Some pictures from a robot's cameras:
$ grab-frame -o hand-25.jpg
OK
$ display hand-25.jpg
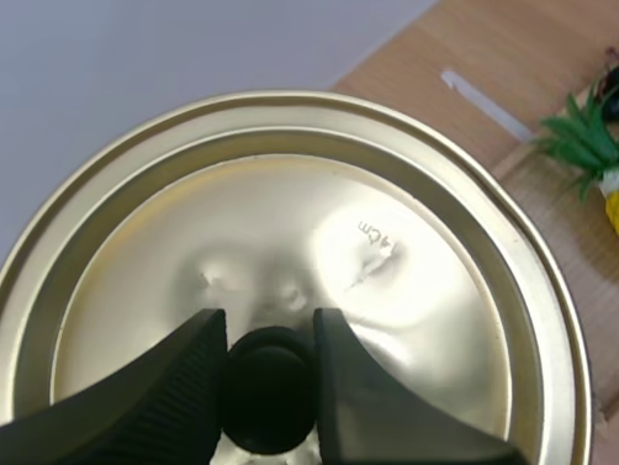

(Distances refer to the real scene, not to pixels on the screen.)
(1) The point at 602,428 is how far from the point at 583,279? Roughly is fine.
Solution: 91 mm.
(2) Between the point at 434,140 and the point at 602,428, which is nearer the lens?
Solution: The point at 434,140.
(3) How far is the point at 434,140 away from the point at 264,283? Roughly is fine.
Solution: 64 mm.
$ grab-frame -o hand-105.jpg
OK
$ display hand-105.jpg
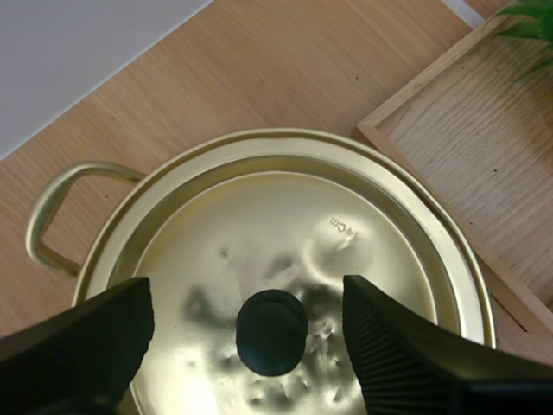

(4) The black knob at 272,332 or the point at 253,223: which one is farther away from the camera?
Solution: The point at 253,223.
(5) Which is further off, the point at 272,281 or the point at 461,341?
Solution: The point at 272,281.
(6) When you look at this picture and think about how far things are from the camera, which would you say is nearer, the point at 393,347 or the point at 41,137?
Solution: The point at 393,347.
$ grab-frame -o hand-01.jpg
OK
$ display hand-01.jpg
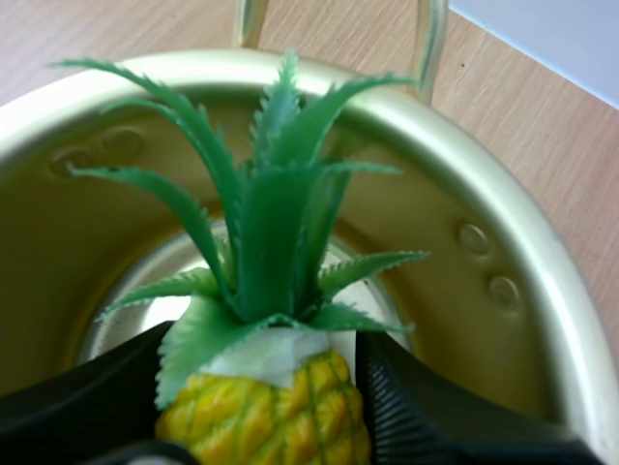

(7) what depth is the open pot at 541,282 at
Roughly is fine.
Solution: 80 mm.
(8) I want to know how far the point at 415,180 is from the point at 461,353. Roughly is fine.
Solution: 54 mm.
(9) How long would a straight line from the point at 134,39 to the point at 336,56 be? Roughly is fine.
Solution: 98 mm.
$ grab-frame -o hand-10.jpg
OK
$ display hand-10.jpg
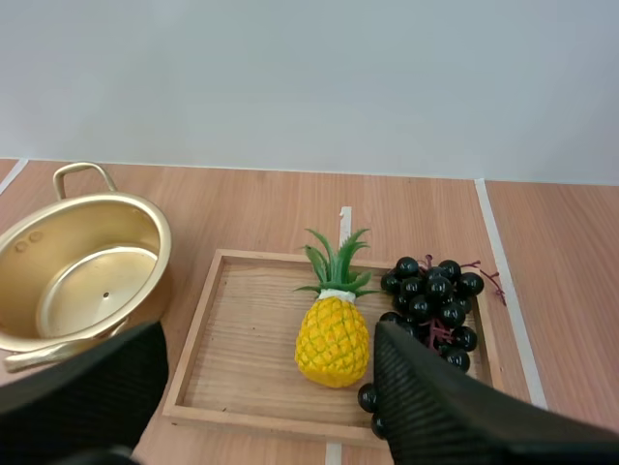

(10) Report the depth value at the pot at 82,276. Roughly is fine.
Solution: 384 mm.
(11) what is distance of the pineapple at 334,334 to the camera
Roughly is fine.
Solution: 274 mm.
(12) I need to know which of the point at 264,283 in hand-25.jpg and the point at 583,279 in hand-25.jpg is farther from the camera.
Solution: The point at 583,279 in hand-25.jpg.
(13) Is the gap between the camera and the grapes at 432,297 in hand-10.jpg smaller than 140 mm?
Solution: No.
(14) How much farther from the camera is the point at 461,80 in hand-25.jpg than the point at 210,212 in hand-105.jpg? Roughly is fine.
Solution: 232 mm.
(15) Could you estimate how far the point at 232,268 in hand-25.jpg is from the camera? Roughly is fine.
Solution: 144 mm.
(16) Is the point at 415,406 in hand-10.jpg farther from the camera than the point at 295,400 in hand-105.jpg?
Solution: No.
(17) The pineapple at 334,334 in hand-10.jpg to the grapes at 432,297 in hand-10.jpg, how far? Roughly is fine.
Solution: 87 mm.
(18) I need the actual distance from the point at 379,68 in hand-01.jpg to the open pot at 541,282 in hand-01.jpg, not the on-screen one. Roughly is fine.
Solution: 137 mm.
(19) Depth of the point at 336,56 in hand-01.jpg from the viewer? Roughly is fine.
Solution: 182 mm.
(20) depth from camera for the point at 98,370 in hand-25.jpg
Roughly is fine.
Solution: 144 mm.
